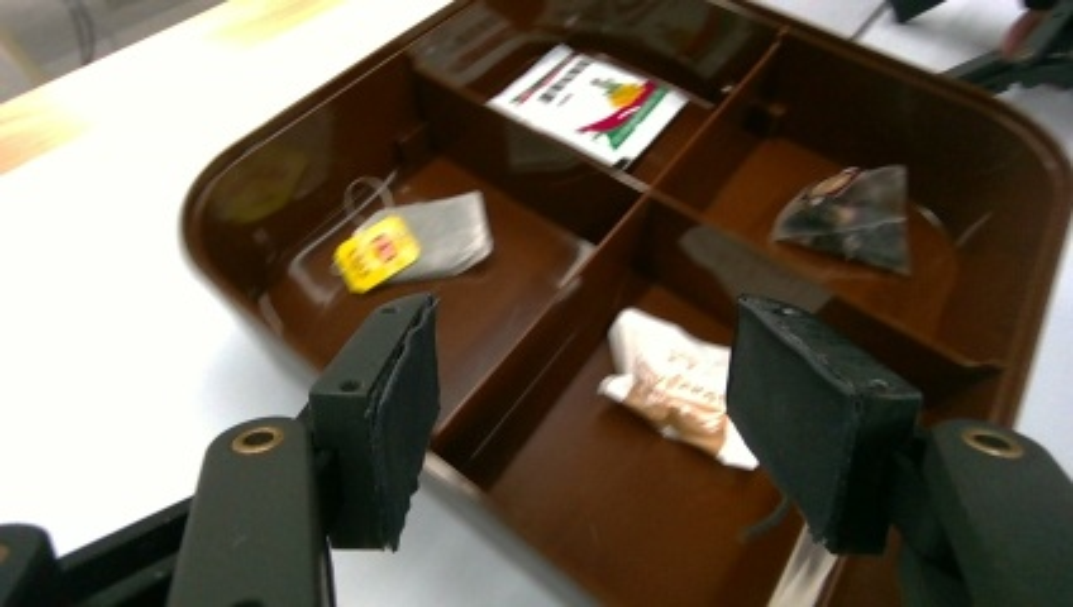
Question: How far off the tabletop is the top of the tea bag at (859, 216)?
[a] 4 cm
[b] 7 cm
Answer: a

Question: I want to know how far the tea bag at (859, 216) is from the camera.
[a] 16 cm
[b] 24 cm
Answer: b

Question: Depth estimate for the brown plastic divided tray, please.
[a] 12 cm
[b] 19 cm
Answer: b

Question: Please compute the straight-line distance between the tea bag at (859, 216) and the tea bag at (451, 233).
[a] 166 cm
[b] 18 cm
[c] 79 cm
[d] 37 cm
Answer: b

